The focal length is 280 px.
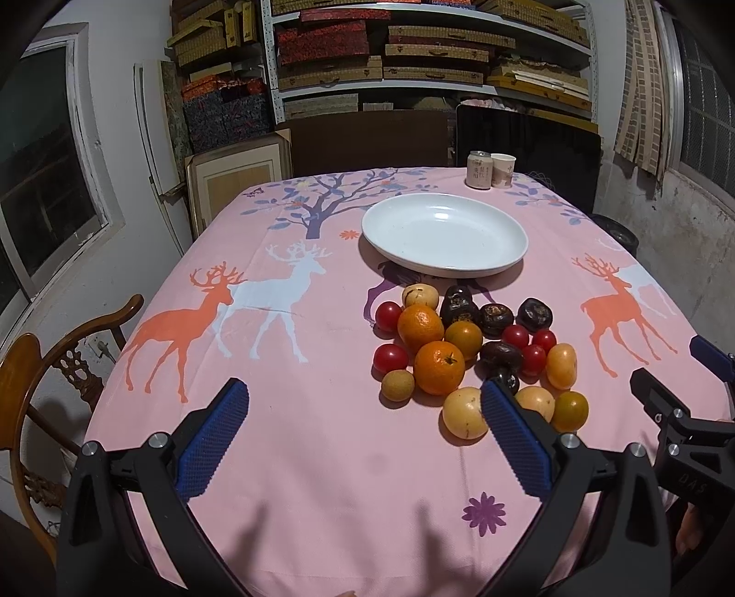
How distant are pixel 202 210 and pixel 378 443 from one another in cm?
166.3

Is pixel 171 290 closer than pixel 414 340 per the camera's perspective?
No

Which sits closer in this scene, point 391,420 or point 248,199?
point 391,420

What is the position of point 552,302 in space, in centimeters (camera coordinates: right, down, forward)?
(24.9, 0.0, 31.2)

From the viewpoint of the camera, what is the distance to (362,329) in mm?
305

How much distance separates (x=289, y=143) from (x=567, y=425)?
60.73 inches

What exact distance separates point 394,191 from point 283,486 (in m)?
0.605

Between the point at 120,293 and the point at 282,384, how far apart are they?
50.59 inches

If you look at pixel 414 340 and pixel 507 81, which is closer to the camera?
pixel 414 340

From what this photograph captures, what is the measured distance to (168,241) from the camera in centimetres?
129.6

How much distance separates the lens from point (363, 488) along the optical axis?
0.177 m

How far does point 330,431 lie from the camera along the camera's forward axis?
0.216m

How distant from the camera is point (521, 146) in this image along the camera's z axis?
117.4cm

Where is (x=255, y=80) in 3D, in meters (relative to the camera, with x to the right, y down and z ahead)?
(-0.663, -1.360, 1.236)

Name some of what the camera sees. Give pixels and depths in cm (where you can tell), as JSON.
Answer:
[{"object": "empty white plate", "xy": [444, 234], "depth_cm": 43.9}, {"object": "drink can", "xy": [478, 170], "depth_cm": 59.5}, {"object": "wooden chair", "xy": [52, 357]}, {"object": "paper cup", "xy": [503, 171], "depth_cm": 59.7}]

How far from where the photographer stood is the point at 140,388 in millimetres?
231

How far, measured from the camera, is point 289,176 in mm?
1351

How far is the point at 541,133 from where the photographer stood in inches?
43.58
